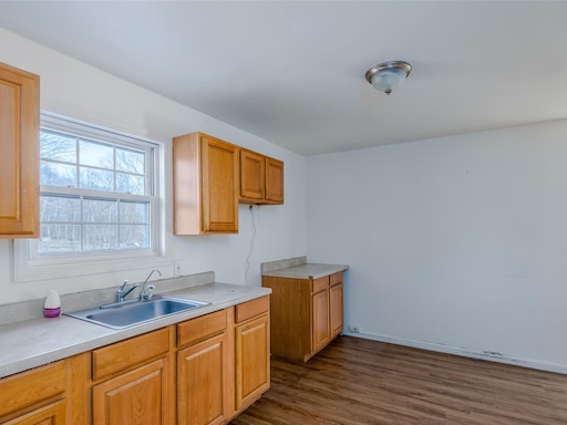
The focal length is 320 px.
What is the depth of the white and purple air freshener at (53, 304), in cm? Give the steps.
Opposite edges: (51, 290), (51, 318)
Real size ≈ 15.2 cm
Size in pixels = 318 - 290 = 28 px
Depth = focal length · real size / size in pixels = 320 · 15.2 / 28 = 173.7 cm
